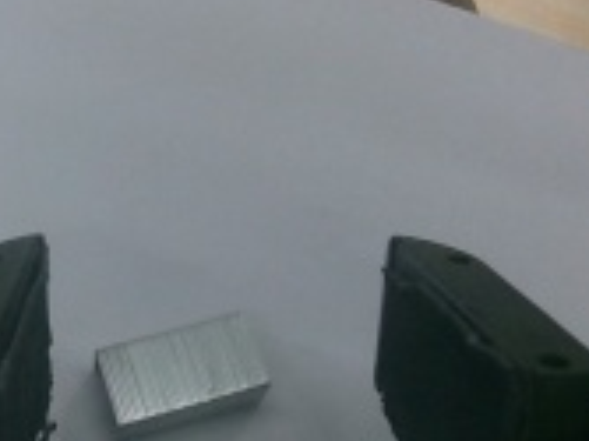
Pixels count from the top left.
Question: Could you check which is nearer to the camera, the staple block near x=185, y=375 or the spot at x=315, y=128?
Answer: staple block near x=185, y=375

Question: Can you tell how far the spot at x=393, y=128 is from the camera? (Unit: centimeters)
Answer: 15.7

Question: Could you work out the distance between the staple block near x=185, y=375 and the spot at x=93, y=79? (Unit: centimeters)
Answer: 6.5

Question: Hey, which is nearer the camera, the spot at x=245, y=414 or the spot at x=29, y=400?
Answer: spot at x=29, y=400

